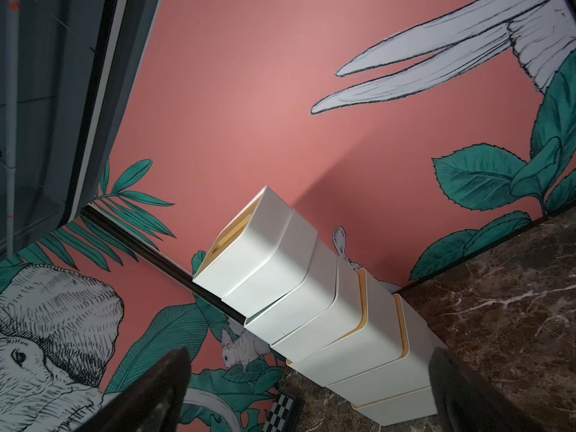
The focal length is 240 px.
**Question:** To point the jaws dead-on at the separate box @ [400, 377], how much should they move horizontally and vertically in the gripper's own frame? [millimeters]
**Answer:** right 162 millimeters; down 327 millimeters

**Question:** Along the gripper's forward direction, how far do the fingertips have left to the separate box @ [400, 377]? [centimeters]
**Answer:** 20.5 centimeters

